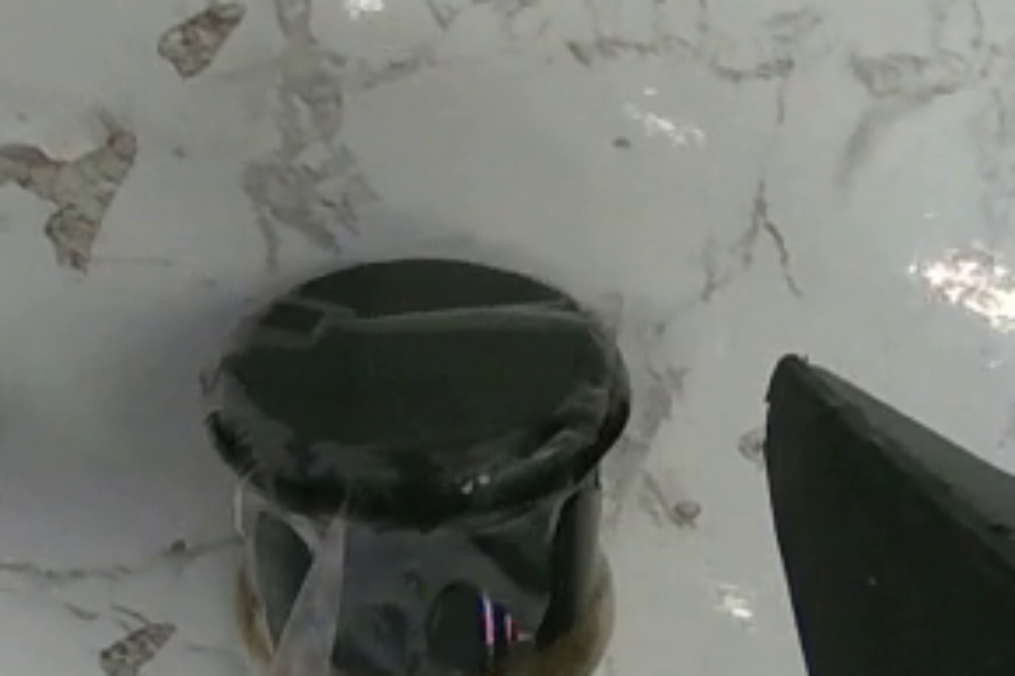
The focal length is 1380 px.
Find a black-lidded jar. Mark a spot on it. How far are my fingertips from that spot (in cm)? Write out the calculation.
Where the fingertips would meet: at (368, 398), depth ≈ 14.9 cm
Black-lidded jar: at (414, 415), depth ≈ 12.4 cm
Ahead = object depth - fingertip depth = 12.4 - 14.9 = -2.5 cm
Right of the fingertips ≈ 0.4 cm
Down from the fingertips ≈ -0.2 cm
Total distance = √(ahead² + right² + down²) = √((-2.5)² + 0.4² + (-0.2)²) = 2.5 cm
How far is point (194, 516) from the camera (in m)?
0.164
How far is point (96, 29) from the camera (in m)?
0.137
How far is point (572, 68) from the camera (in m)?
0.148
